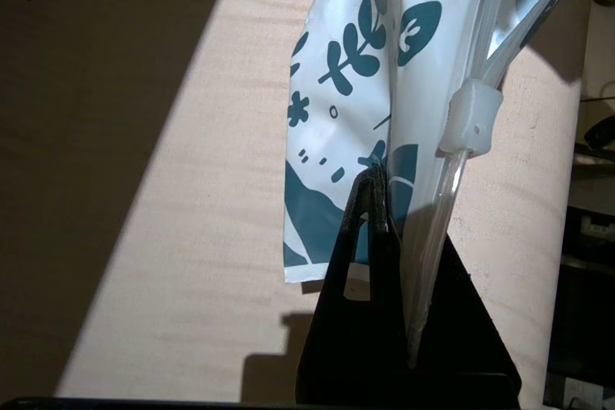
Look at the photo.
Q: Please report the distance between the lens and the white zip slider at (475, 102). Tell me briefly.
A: Roughly 7 cm from the viewpoint.
